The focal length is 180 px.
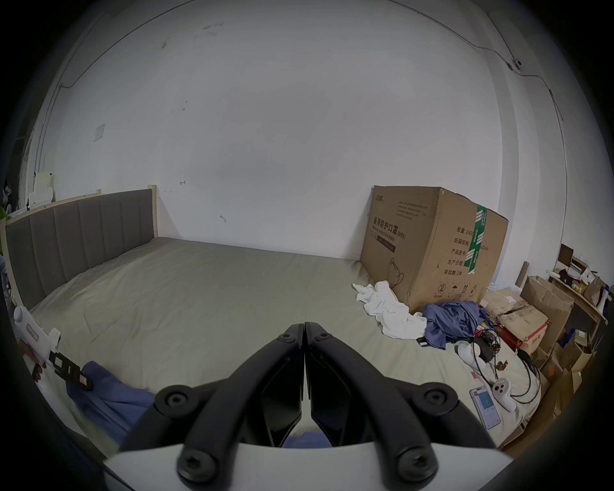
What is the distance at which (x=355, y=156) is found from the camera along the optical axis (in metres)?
0.99

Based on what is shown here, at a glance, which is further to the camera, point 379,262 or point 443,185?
point 443,185

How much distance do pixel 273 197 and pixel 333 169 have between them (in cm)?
39.5

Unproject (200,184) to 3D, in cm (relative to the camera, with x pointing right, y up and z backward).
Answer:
(-70.1, 40.0, -101.6)

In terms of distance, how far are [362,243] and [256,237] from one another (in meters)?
0.69

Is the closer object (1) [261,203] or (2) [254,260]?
(2) [254,260]

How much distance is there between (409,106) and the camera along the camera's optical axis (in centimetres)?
86.1

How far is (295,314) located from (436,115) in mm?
1542

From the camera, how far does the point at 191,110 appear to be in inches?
33.36

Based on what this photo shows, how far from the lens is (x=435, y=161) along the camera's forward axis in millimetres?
974

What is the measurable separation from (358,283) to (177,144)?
1.44 meters

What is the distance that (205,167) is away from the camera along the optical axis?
983 mm

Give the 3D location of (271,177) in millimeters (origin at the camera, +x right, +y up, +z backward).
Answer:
(-212, 411, -1024)

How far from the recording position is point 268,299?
634mm

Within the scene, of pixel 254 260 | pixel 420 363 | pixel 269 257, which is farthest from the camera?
pixel 269 257

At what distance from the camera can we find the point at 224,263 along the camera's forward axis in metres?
0.85

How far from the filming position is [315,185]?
1045 millimetres

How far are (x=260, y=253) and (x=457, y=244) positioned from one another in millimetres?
990

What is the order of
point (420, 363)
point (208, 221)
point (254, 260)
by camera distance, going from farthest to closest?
point (208, 221) → point (254, 260) → point (420, 363)

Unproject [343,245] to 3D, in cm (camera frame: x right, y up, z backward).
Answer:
(23.4, 0.3, -116.3)

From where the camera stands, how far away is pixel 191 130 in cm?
89.6

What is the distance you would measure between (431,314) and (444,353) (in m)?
0.15
